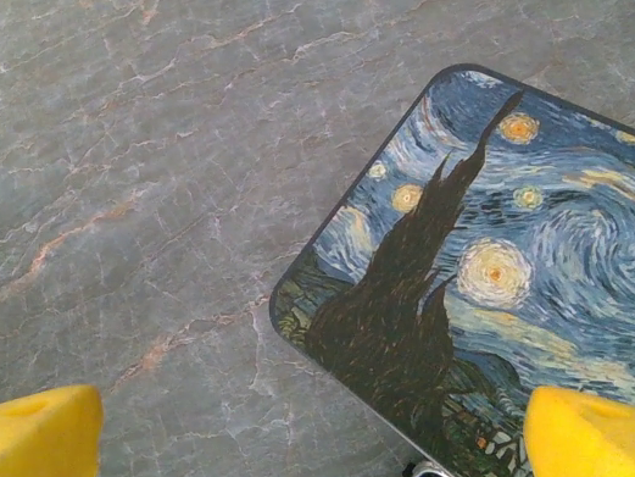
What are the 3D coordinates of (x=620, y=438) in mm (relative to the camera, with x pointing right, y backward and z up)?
(45, -71, -30)

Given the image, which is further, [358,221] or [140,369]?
[140,369]

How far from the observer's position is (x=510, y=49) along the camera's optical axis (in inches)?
10.60

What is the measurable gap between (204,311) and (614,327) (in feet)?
0.64

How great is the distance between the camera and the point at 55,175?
1.079ft

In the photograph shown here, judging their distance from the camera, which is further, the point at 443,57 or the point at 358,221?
the point at 443,57

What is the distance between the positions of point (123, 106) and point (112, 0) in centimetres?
11.3

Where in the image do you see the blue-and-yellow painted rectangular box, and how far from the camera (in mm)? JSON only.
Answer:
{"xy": [528, 247], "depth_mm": 156}

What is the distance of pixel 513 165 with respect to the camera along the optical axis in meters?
0.17

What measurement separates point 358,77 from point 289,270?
0.16 m

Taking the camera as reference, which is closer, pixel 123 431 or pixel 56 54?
pixel 123 431

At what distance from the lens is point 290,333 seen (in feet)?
0.55

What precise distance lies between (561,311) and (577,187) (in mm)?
43

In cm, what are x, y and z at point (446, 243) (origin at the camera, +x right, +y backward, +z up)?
(4.4, -16.4, -0.2)

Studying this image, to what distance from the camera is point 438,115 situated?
0.18 m

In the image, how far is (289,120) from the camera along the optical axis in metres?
0.29

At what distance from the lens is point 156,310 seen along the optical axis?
0.890 feet

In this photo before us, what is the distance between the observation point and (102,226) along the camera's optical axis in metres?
0.30
